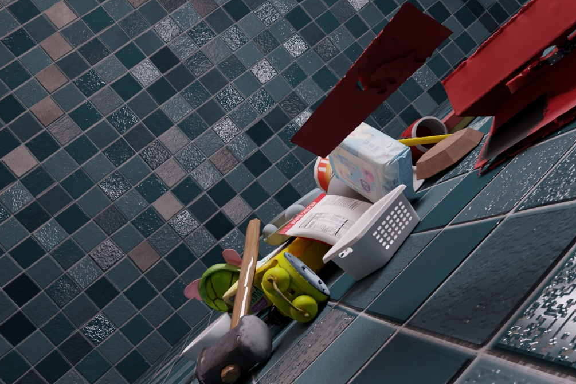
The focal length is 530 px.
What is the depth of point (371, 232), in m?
0.630
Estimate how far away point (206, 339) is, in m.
1.029
